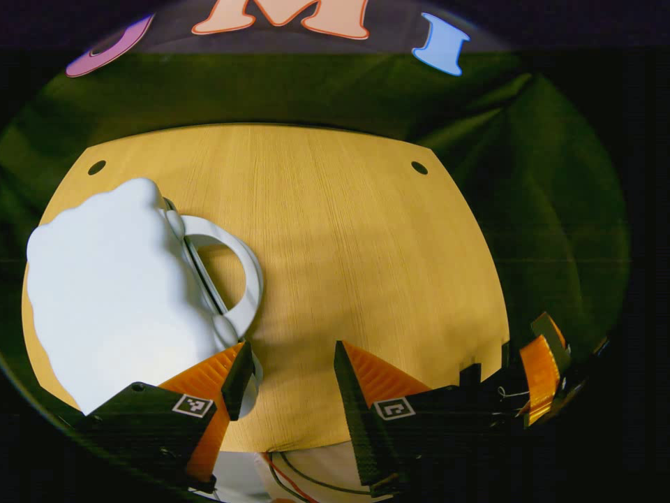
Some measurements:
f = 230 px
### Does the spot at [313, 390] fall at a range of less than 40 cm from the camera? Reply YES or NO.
YES

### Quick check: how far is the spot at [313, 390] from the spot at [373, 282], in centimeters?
Roughly 22 cm.

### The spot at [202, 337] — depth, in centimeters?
13 cm.

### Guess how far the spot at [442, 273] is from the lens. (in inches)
The spot at [442, 273] sits about 17 in away.

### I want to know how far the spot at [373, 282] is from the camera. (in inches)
15 in from the camera.

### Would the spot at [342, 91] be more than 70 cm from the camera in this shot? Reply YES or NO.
NO

